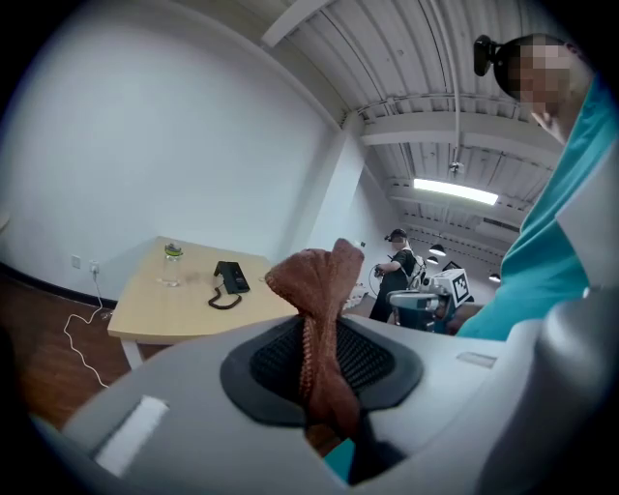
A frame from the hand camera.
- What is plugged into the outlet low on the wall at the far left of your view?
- It is a white cable that trails down onto the floor.
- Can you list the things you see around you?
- I can see a wooden table with a corded phone and a clear container on it, a brown cloth-like item in my gripper, two people, a white wall and ceiling lights.
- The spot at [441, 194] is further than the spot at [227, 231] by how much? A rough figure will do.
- 119 centimeters
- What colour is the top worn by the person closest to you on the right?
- Teal blue
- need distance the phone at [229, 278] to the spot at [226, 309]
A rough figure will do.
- 18 centimeters
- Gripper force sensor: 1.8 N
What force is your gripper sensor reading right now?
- My gripper force sensor reads 1.8 N.
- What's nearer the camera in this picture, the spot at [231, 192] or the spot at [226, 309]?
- The spot at [226, 309]
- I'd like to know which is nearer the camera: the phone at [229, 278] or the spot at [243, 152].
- The phone at [229, 278]
